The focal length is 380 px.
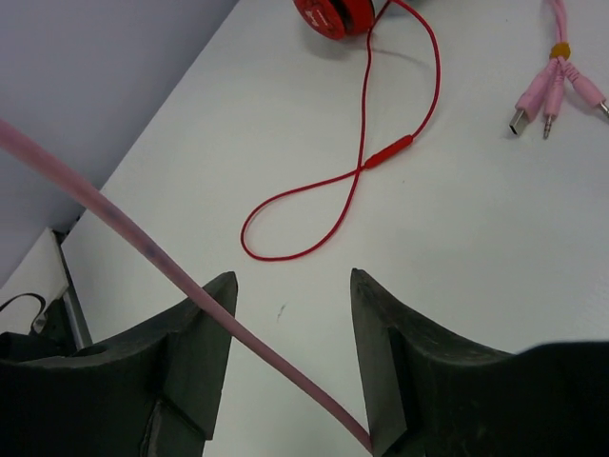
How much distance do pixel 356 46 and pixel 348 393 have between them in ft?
1.047

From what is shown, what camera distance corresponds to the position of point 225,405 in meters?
0.288

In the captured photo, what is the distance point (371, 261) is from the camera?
267mm

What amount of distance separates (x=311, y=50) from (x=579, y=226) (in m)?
0.322

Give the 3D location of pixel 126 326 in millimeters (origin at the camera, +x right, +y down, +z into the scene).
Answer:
(-194, 102, 402)

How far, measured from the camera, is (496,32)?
11.25 inches

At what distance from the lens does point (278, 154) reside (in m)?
0.373

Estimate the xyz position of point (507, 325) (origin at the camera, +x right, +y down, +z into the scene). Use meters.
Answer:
(0.110, 0.051, 0.204)

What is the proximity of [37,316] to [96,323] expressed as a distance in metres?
0.148

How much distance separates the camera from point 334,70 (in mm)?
377

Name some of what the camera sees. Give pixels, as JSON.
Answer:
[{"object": "pink cable", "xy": [143, 243]}]

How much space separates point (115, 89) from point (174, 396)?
63.6 centimetres

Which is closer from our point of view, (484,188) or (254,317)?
(484,188)

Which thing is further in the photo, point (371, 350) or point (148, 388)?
point (371, 350)

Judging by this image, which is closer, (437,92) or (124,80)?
(437,92)

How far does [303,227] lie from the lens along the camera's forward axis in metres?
0.317

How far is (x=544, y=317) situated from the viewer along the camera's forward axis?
196 mm

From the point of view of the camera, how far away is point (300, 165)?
0.349 m
